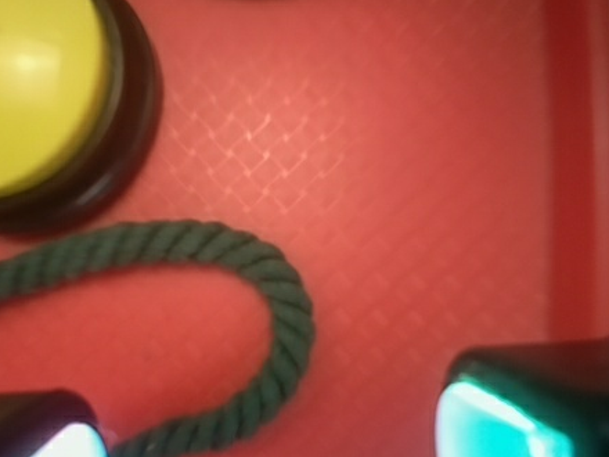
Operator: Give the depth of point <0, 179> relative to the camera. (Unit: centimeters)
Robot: Approx. 11 centimeters.
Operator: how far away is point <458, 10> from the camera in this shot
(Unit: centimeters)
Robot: Approx. 16 centimeters.
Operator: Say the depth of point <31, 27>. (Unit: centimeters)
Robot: Approx. 11 centimeters.
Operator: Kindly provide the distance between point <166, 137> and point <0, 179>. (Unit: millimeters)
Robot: Approx. 51 millimeters.
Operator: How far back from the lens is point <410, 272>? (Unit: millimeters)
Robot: Approx. 150 millimeters.
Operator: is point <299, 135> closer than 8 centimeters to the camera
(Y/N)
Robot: N.
